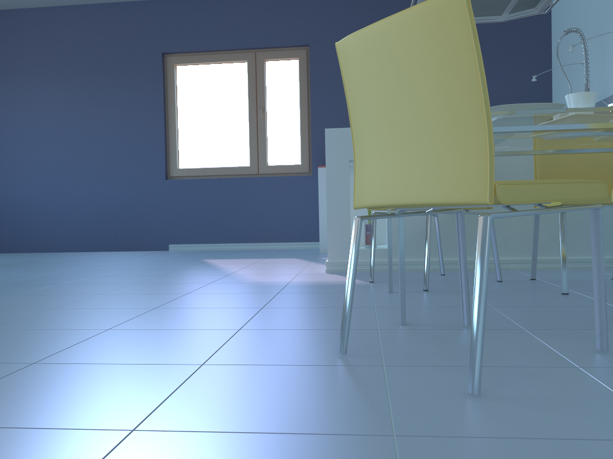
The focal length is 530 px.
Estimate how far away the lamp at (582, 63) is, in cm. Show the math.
Opposite edges: (531, 80), (583, 61)
True span: about 43.4 cm
Span in pixels = sqrt((583 - 531)^2 + (80 - 61)^2) = 55 px
Distance = focal length * true span / span in pixels = 530 * 43.4 / 55 = 418.2 cm
